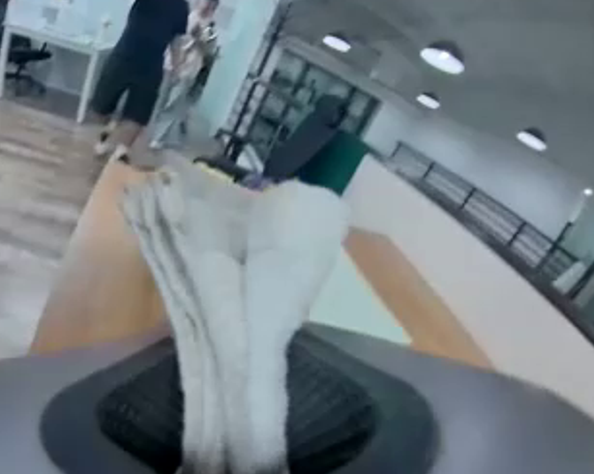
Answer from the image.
Relative to the camera, pixel 459,337 sits at a depth of 0.80 m.
Relative to the camera, pixel 480,206 sits at a depth of 6.01 m.
Relative to the camera, pixel 345,151 sits at a depth of 1.51 m.
Relative to the camera, pixel 105,221 sits at a depth of 0.47 m.
Relative to the camera, pixel 505,283 sits at a depth of 0.78 m.
Relative to the camera, pixel 473,206 sits at a depth of 6.14 m.
From the look of it, pixel 444,267 is 0.96 m from the camera.
As the crow flies, pixel 345,151 to pixel 459,337 is 1.04 m.
